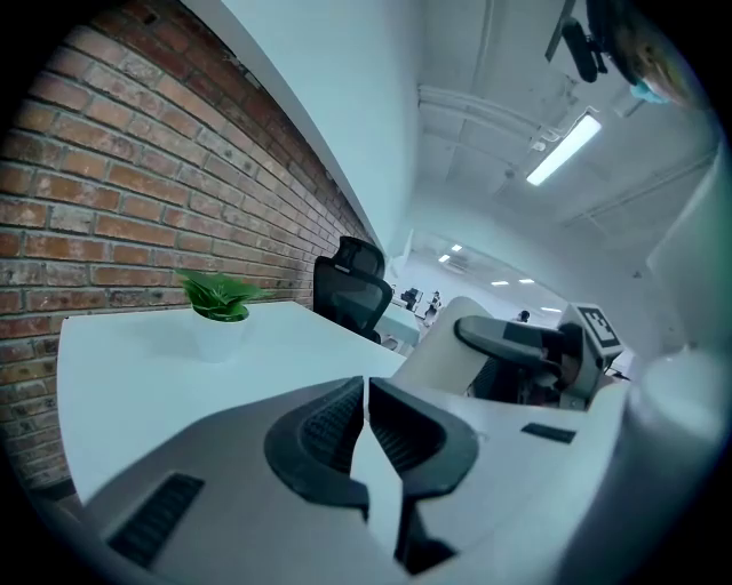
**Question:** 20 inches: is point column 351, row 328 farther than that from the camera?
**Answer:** Yes.

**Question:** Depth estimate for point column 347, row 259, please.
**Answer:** 33.1 inches.

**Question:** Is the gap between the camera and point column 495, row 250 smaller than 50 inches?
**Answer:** No.

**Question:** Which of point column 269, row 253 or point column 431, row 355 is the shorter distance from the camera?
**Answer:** Point column 431, row 355.

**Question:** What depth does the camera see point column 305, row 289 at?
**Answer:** 45.5 inches.

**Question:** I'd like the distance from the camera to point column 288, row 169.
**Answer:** 23.8 inches.

